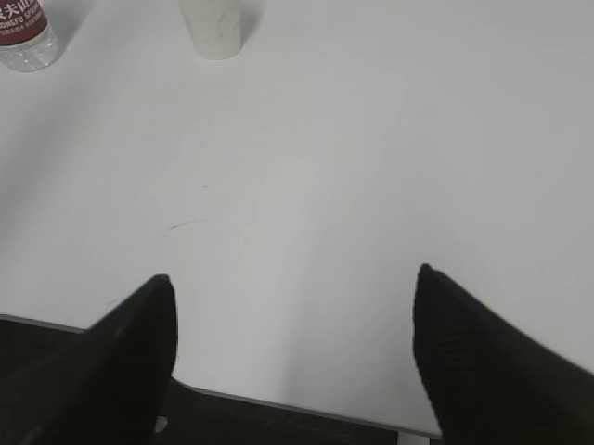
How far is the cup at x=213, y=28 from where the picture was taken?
approximately 473 mm

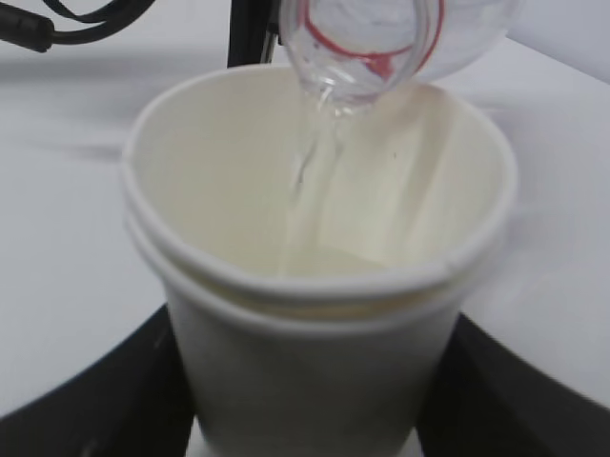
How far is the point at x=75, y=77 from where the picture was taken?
approximately 360 mm

